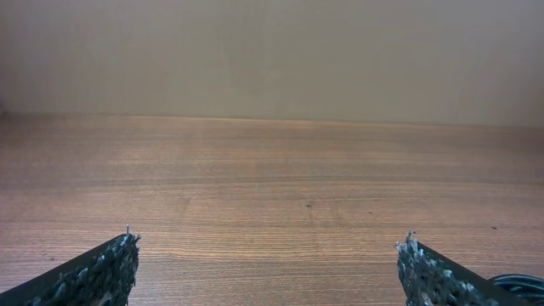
**Question:** Pick the farther one: point (53, 152) or point (121, 46).
**Answer:** point (121, 46)

**Question:** Hey, which is nearer the camera, point (524, 225) or point (77, 44)?
**Answer:** point (524, 225)

**Question:** Which of these two is further from the camera: point (382, 155), point (318, 76)?
**Answer:** point (318, 76)

**Question:** Give an estimate of the distance between point (318, 76) and point (273, 19). Report lengths in m.
**Answer:** about 0.15 m

**Question:** Is point (273, 19) less than 0.22 m from the camera? Write 1 for yes and 0 for no.
**Answer:** 0

